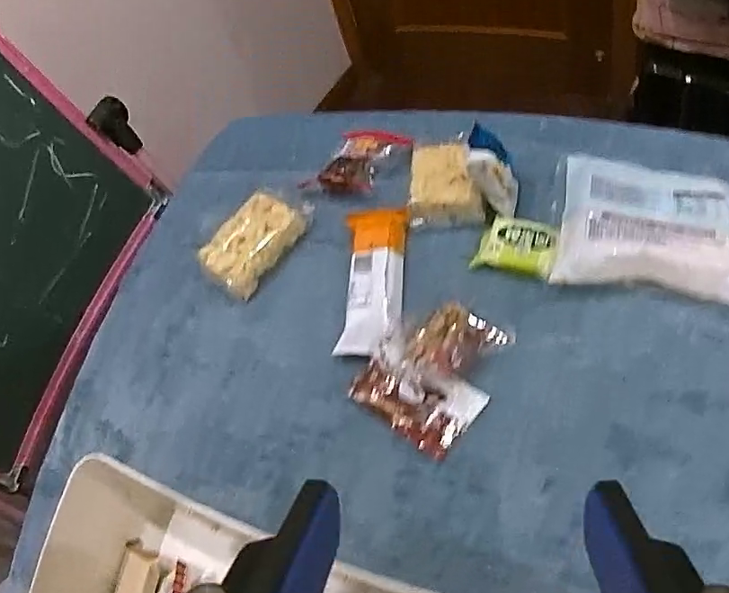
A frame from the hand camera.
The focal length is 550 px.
> how far behind point [368, 328], depth-wise, is point [124, 31] in cm?
60.9 cm
> how far behind point [277, 402], depth-wise, is point [65, 368] in cm?
31.1 cm
> how far behind point [650, 442], depth-wise, is point [489, 92] in cm?
129.7 cm
> Checking: how far is point [502, 27] from my camera right now in cm?
145.0 cm
